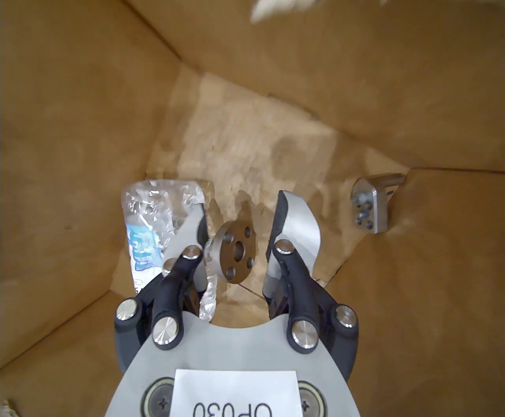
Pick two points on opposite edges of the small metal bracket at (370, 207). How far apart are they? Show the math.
Real size ≈ 4.6 cm
Endpoints: (362, 229), (382, 175)
Apparent size = √((382 − 362)² + (229 − 175)²) = 58 px
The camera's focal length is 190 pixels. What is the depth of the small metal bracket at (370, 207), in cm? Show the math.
Depth = focal length × real size / apparent size = 190 × 4.6 / 58 = 15.1 cm
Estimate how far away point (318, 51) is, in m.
0.077
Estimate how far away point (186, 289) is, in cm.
7.3
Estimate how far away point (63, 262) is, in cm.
14.8
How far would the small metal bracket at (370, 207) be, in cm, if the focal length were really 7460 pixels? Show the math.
Depth = focal length × real size / apparent size = 7460 × 4.6 / 58 = 591.7 cm
